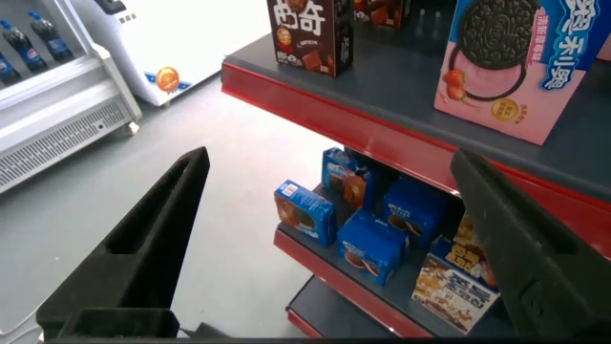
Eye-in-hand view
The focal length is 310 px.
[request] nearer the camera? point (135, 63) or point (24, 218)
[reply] Point (24, 218)
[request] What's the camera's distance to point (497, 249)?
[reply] Approximately 9.6cm
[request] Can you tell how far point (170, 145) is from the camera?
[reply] Approximately 176.2cm
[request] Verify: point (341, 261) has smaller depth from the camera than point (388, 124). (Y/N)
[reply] N
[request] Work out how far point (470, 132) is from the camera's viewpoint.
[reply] Approximately 27.4cm
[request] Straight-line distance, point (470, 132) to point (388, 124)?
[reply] Approximately 7.2cm
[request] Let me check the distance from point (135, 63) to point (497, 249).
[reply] Approximately 218.7cm
